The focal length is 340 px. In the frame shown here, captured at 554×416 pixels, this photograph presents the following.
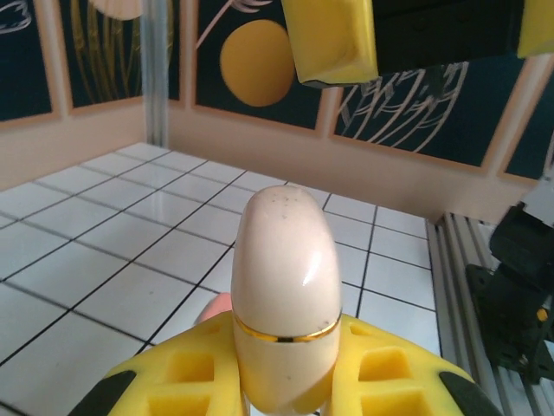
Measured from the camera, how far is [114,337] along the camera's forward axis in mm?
350

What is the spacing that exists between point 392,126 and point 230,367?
0.728 m

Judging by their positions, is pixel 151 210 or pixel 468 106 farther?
pixel 468 106

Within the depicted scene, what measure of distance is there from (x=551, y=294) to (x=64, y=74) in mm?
816

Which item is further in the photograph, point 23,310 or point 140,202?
point 140,202

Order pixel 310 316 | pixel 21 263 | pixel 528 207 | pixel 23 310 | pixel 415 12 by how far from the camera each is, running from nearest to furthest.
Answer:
pixel 310 316, pixel 415 12, pixel 23 310, pixel 528 207, pixel 21 263

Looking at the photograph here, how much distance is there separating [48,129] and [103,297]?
397 millimetres

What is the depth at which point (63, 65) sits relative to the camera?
0.613m

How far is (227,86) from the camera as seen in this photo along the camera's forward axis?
0.799 meters

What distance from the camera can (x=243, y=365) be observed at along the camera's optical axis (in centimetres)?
6.5

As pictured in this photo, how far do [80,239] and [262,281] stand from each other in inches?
19.90

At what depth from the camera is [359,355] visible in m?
0.068

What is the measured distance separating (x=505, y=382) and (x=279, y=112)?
63.1 cm

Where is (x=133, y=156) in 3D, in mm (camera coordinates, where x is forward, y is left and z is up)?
(777, 322, 122)

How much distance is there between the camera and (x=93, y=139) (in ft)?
2.371

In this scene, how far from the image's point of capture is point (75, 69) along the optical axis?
64.0 cm

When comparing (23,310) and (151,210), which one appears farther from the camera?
(151,210)

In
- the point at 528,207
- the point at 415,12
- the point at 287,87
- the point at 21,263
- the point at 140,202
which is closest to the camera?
the point at 415,12

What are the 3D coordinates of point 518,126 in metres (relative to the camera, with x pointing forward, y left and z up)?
(0.640, -0.459, 0.158)

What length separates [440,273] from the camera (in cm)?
53.5

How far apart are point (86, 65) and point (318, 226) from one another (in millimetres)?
753

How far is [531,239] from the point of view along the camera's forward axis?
0.386 m

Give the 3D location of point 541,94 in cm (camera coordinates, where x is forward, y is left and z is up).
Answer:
(60.9, -47.8, 20.8)
